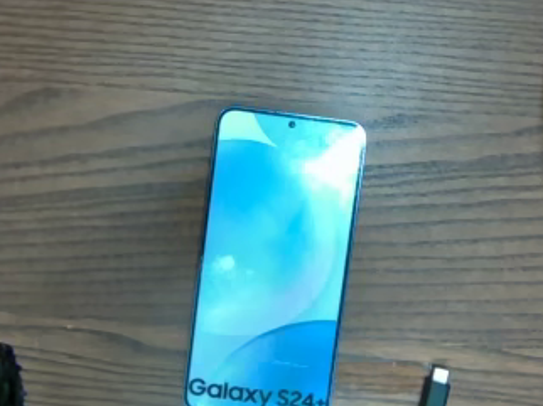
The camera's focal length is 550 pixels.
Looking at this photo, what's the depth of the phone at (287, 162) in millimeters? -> Roughly 274 mm.
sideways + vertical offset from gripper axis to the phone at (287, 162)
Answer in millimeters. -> Right: 1 mm and down: 40 mm.
